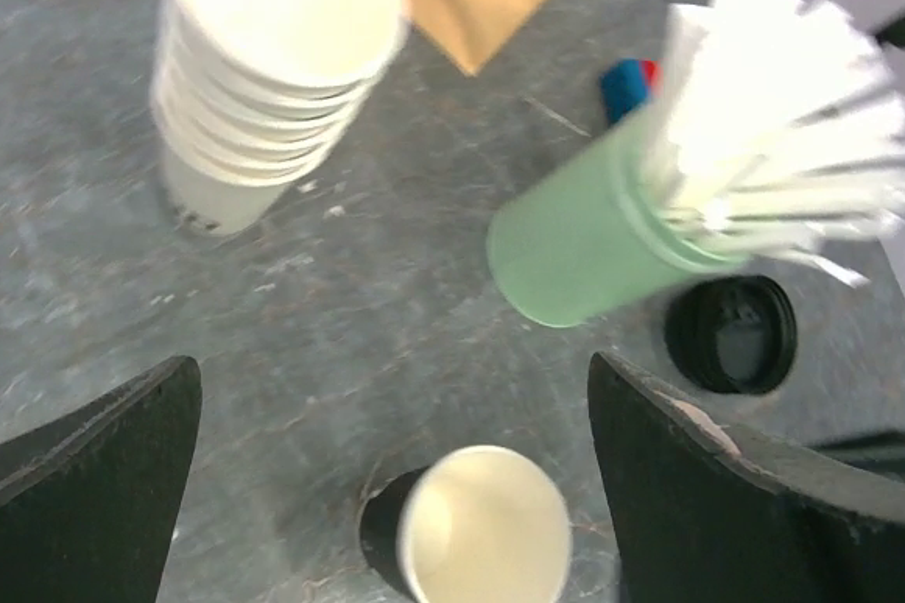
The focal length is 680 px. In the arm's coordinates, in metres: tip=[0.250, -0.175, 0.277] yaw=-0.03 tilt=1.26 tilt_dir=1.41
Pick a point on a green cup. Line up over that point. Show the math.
Green cup: pixel (584, 250)
Where the gripper would land: (218, 471)
Error right in the picture ≈ 0.191 m
Error up in the picture ≈ 0.126 m
Picture right, in the arm's axes = (cos(yaw), sin(yaw)) = (cos(-0.03), sin(-0.03)) = (1.000, -0.030)
Picture up, in the arm's axes = (-sin(yaw), cos(yaw)) = (0.030, 1.000)
Move = error right × picture right + error up × picture up = 0.191 × (1.000, -0.030) + 0.126 × (0.030, 1.000) = (0.195, 0.120) m
Goal = tip + move = (0.250, -0.175) + (0.195, 0.120) = (0.445, -0.055) m
Distance to move = √(0.195² + 0.120²) = 0.229 m
Already lined up (within 0.02 m)? 0.229 ≥ 0.02, so no
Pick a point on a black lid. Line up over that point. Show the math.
Black lid: pixel (731, 324)
Where the gripper would land: (218, 471)
Error right in the picture ≈ 0.359 m
Error up in the picture ≈ 0.111 m
Picture right, in the arm's axes = (cos(yaw), sin(yaw)) = (cos(-0.03), sin(-0.03)) = (1.000, -0.030)
Picture up, in the arm's axes = (-sin(yaw), cos(yaw)) = (0.030, 1.000)
Move = error right × picture right + error up × picture up = 0.359 × (1.000, -0.030) + 0.111 × (0.030, 1.000) = (0.362, 0.100) m
Goal = tip + move = (0.250, -0.175) + (0.362, 0.100) = (0.612, -0.075) m
Distance to move = √(0.362² + 0.100²) = 0.376 m
Already lined up (within 0.02 m)? 0.376 ≥ 0.02, so no
